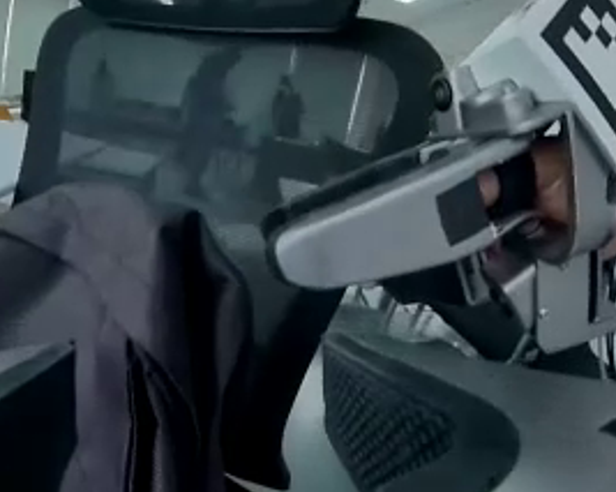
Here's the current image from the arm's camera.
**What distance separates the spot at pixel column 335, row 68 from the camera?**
That's 325 mm.

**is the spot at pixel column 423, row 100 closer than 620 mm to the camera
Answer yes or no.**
yes

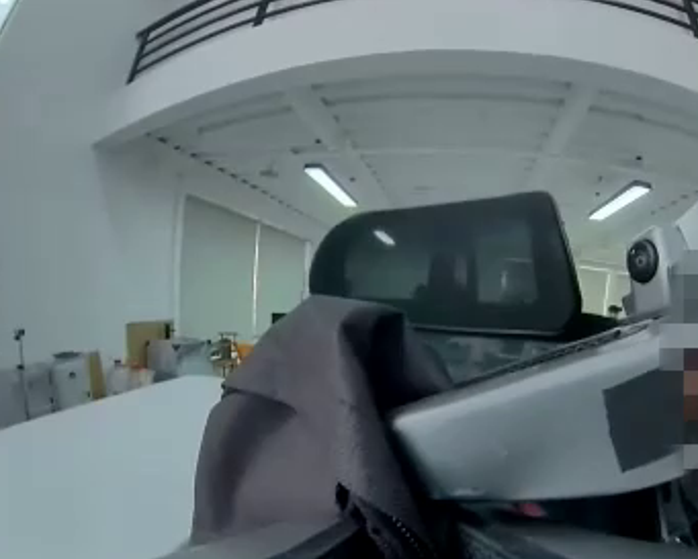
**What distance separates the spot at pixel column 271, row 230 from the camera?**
That's 5185 mm.

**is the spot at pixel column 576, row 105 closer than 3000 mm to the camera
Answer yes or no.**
yes

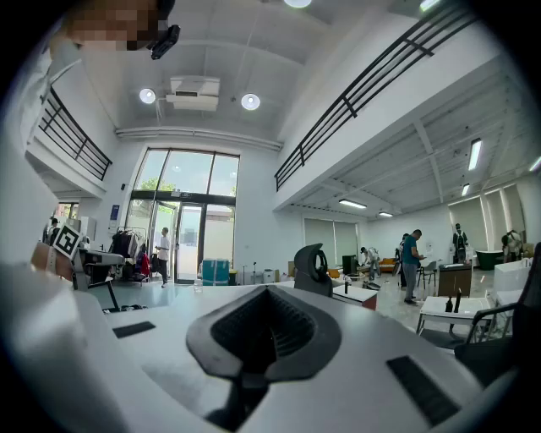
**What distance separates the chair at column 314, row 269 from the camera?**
That's 487 mm.

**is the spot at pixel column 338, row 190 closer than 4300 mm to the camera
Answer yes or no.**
yes

